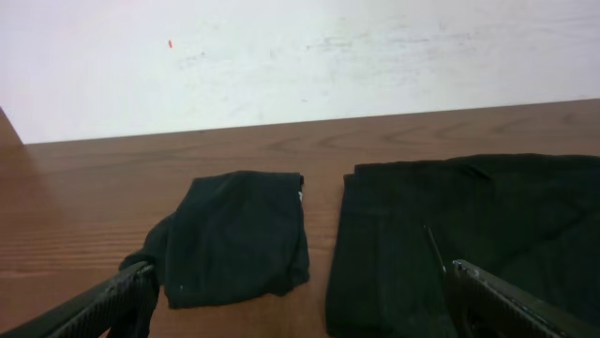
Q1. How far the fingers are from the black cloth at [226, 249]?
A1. 21.4 cm

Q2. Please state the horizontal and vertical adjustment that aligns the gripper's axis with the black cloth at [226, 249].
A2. left: 7.3 cm and down: 12.5 cm

